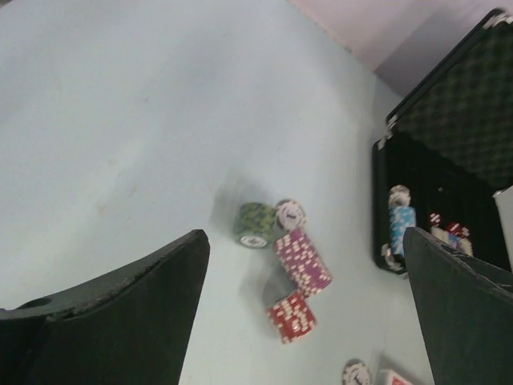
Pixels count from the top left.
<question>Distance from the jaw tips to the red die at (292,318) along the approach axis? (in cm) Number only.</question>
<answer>3.2</answer>
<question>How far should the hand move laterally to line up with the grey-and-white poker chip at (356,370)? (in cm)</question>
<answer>right: 5.6</answer>
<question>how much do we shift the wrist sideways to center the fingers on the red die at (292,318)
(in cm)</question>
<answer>left: 1.2</answer>
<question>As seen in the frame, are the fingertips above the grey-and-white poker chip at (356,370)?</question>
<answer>yes</answer>
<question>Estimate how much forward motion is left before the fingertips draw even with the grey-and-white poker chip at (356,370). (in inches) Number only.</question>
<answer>0.3</answer>
